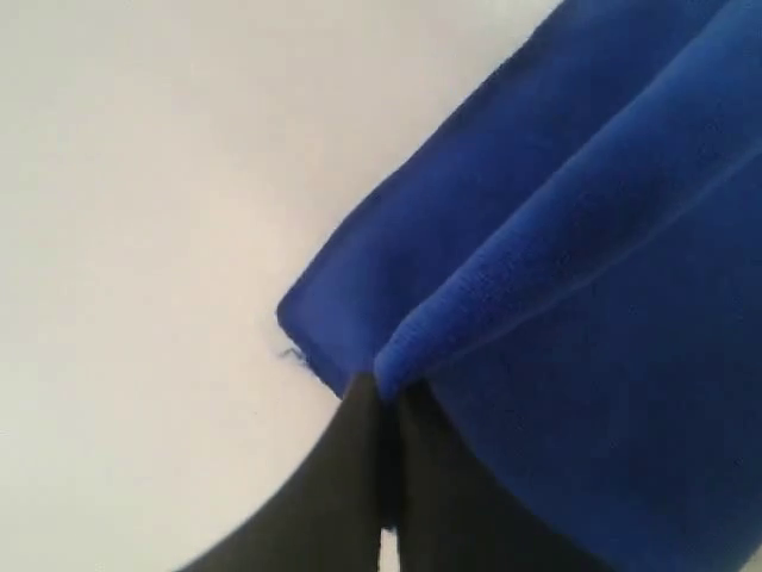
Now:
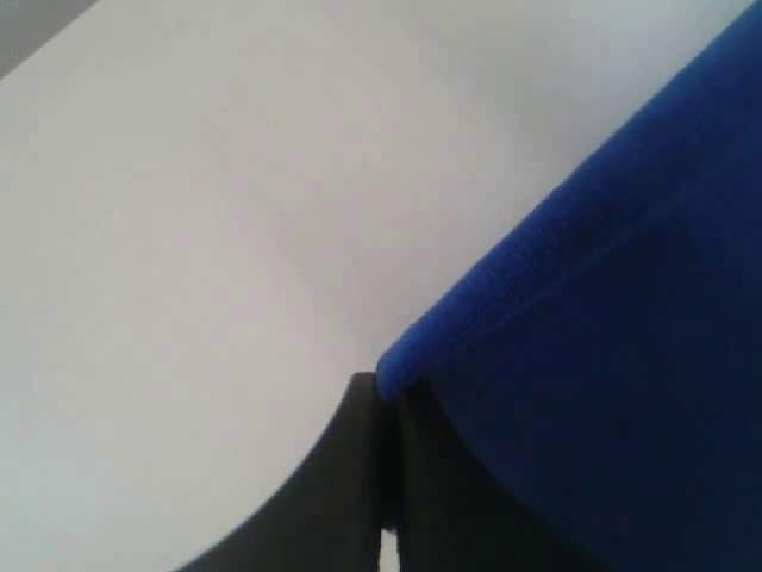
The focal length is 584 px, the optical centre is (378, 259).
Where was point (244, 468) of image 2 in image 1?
[150, 371]
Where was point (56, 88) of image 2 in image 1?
out of view
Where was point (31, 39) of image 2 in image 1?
out of view
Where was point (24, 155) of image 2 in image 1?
out of view
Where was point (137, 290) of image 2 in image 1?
[43, 228]
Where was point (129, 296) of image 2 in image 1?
[36, 234]
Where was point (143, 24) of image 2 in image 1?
out of view
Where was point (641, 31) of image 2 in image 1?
out of view
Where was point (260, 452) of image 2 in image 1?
[163, 357]
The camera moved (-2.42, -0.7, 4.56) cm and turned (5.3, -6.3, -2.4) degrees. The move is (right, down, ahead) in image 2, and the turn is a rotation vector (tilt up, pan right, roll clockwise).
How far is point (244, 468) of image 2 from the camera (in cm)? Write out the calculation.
Match in image 1: (150, 371)
Lens distortion: small
Corrected for the turn = (150, 371) rotated by (-5.3, 6.3, 2.4) degrees = (212, 415)
Shift in y = 415 - 468 = -53 px
Pixels from centre = 415 - 259 = 156 px
Depth = (focal length * move down - pixels from centre * move ahead) / shift = (584 * (-0.7) - 156 * 4.56) / (-53) = (-408.8 - 711.36) / (-53) = -1120.16 / (-53) = 21.1 cm
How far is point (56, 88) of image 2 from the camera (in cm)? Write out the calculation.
Match in image 1: out of view, so can't triangulate
Depth ~ 30.9 cm
